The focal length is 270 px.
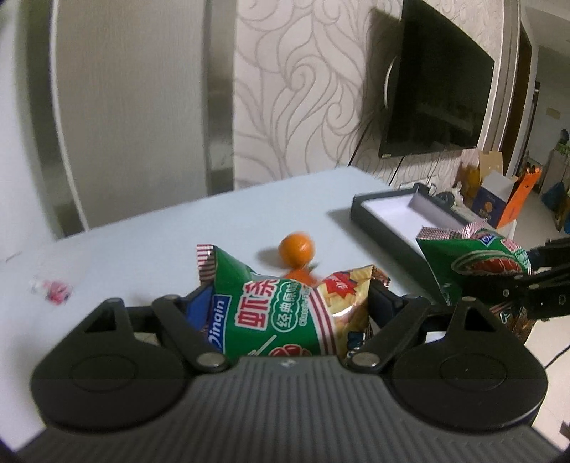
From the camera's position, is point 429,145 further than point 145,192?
Yes

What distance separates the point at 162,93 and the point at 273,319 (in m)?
0.444

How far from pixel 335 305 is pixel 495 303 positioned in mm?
124

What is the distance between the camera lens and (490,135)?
4.723 feet

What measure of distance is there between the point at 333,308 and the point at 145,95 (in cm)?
45.5

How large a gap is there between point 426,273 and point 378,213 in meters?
0.168

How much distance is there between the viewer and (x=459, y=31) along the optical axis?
64.8cm

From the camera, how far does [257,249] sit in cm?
35.8

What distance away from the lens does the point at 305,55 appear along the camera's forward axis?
21.46 inches

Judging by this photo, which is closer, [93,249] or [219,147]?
[93,249]

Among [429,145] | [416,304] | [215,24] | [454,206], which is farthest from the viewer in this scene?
[454,206]

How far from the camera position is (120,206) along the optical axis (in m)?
0.444

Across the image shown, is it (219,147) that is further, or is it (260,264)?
(219,147)

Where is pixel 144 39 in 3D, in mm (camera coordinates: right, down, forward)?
(-244, -303, 318)

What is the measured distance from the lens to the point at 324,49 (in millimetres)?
560

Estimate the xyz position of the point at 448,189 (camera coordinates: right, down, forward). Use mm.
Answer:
(937, -180, 1362)

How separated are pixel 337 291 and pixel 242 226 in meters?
0.296

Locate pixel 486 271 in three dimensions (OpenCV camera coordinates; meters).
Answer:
(0.134, 0.035, 0.142)

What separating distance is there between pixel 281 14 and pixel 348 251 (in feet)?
1.698

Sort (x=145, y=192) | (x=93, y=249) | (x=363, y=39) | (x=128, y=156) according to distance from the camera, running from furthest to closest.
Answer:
(x=363, y=39), (x=145, y=192), (x=128, y=156), (x=93, y=249)

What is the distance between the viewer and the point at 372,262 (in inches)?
13.77

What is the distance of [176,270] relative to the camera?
0.307 metres

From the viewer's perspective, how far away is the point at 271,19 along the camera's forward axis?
1.492 feet
